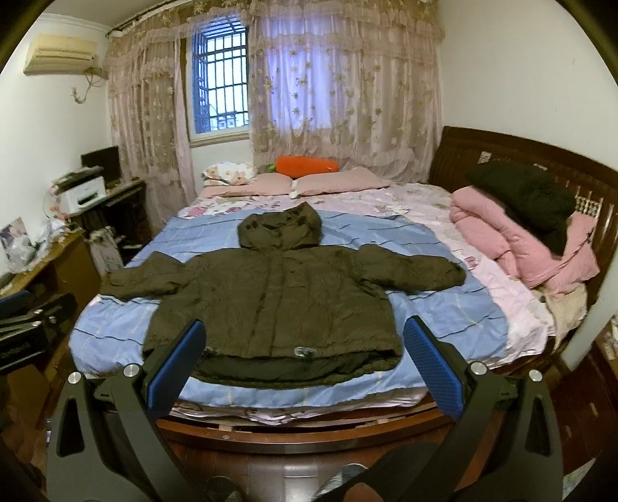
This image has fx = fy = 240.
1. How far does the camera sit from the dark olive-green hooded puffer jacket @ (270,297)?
62 centimeters
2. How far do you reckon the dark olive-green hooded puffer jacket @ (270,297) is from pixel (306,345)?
21 centimeters
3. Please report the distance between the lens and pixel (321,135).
177 centimeters
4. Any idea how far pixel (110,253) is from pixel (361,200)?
189 centimeters
